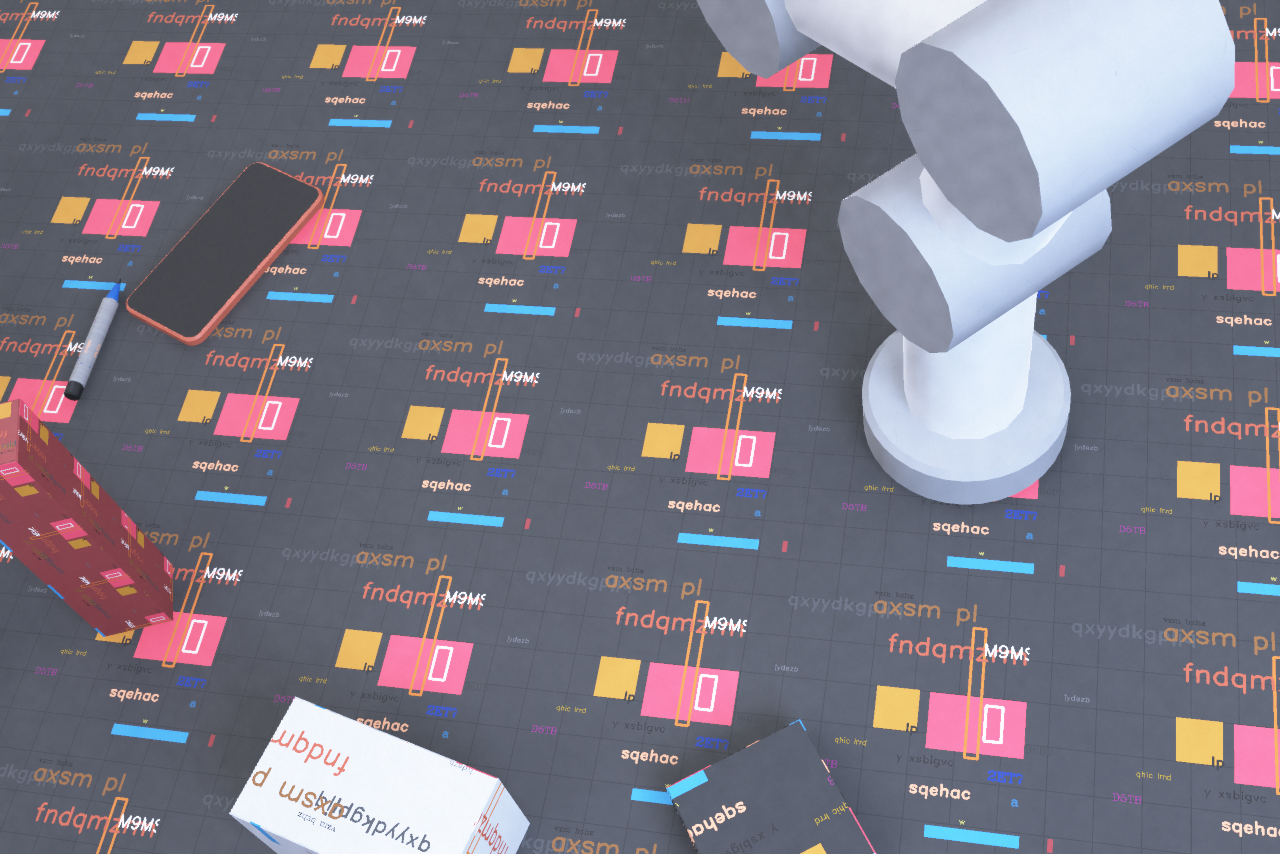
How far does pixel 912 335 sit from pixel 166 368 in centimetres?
51.8

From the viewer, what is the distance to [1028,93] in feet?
1.899

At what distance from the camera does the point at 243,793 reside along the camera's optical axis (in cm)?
79.0

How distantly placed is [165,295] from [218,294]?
1.51 inches

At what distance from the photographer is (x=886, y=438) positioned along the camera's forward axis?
88.7 centimetres

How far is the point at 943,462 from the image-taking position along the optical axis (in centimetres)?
87.3

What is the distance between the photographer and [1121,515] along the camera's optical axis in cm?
87.8

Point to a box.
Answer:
(76, 531)

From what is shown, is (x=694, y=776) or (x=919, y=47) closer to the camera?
(x=919, y=47)

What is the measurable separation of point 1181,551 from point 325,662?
48.8 centimetres

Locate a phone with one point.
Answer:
(225, 253)

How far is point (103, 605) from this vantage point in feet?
2.972

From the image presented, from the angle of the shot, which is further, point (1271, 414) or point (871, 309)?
point (871, 309)

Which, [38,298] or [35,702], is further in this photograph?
[38,298]

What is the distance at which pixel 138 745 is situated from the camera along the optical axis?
35.30 inches

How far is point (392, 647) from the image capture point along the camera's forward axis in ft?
2.967

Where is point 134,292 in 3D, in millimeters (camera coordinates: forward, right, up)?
(1066, -345, 92)

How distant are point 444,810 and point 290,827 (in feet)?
0.258

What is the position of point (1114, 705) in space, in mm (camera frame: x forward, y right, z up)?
(822, 250, -146)
